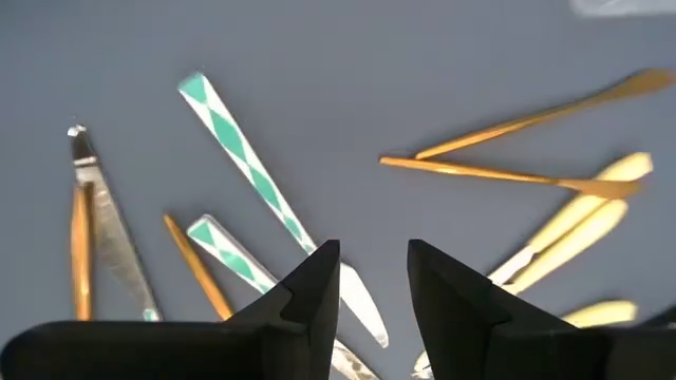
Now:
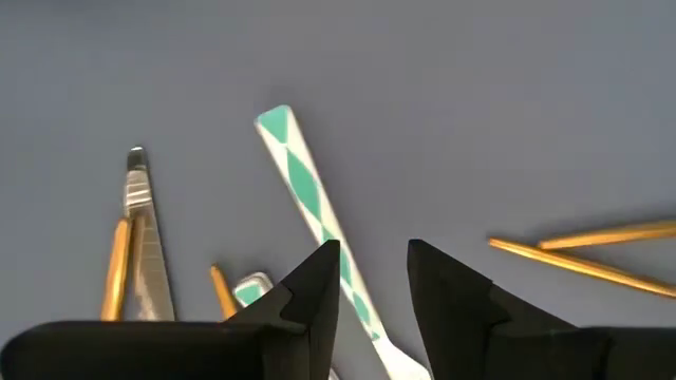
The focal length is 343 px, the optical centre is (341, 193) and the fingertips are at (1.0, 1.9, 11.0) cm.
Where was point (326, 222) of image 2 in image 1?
[251, 162]
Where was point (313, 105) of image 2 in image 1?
[222, 68]
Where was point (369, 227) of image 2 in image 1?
[286, 161]
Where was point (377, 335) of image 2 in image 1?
[309, 247]
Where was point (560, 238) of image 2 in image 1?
[431, 147]
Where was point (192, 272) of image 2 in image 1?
[148, 222]
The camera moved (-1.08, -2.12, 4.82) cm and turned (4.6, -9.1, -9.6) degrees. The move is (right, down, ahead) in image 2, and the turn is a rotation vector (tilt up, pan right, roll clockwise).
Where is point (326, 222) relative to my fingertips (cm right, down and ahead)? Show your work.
In image 1: (251, 162)
Lens distortion: small
Without the rotation = (251, 162) rotated by (-4.6, 9.1, 9.6) degrees = (311, 180)
Shift in y = 180 - 222 = -42 px
Pixels from centre = 180 - 193 = -13 px
Depth = (focal length × move down - pixels from centre × move ahead) / shift = (343 × (-2.12) - (-13) × 4.82) / (-42) = (-727.16 - (-62.66)) / (-42) = -664.5 / (-42) = 15.8 cm
Right of the camera = (x - centre x) × depth / focal length = (326 - 341) × 15.8 / 343 = -0.7 cm
Down from the camera = (y - centre y) × depth / focal length = (222 - 193) × 15.8 / 343 = 1.3 cm
From the fingertips = (right, down, depth) - fingertips = (-0.7, 1.3, 15.8) - (1.0, 1.9, 11.0) = (-1.7, -0.6, 4.8) cm
Between the fingers? no
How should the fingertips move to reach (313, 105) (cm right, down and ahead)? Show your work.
In image 1: (222, 68)
Lens distortion: small
Without the rotation = (222, 68) rotated by (-4.6, 9.1, 9.6) degrees = (301, 90)
Shift in y = 90 - 105 = -15 px
Pixels from centre = 90 - 193 = -103 px
Depth = (focal length × move down - pixels from centre × move ahead) / shift = (343 × (-2.12) - (-103) × 4.82) / (-15) = (-727.16 - (-496.46)) / (-15) = -230.7 / (-15) = 15.4 cm
Right of the camera = (x - centre x) × depth / focal length = (313 - 341) × 15.4 / 343 = -1.3 cm
Down from the camera = (y - centre y) × depth / focal length = (105 - 193) × 15.4 / 343 = -4.0 cm
From the fingertips = (right, down, depth) - fingertips = (-1.3, -4.0, 15.4) - (1.0, 1.9, 11.0) = (-2.3, -5.9, 4.4) cm
Between the fingers? no
